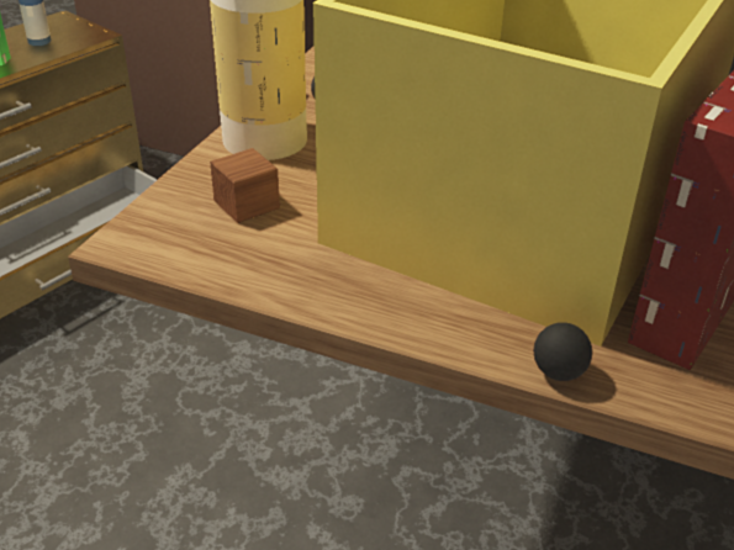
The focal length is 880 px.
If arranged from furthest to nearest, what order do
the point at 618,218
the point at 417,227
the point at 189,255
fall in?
the point at 189,255 → the point at 417,227 → the point at 618,218

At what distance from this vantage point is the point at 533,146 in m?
0.615

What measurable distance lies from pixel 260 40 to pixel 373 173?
0.202 meters

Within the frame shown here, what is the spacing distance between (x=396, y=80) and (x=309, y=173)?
0.246 metres

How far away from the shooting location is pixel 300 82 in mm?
866

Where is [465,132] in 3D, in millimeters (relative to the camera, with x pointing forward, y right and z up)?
(638, 72, 104)

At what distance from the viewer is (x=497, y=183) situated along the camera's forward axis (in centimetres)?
64.7

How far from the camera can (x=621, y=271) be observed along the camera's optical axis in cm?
64.8

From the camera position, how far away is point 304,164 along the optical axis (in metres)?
0.886

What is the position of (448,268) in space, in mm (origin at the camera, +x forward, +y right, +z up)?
(717, 67, 6)

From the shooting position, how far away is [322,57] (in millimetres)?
668

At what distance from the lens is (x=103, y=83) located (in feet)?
6.676

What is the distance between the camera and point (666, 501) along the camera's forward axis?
168.6cm

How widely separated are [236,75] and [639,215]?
16.09 inches

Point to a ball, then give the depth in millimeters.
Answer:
(563,352), 623 millimeters

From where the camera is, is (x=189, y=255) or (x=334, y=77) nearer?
(x=334, y=77)

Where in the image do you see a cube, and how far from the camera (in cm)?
[244, 185], 78.3 cm

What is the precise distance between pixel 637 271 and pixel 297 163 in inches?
13.86

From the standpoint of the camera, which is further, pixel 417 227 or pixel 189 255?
pixel 189 255
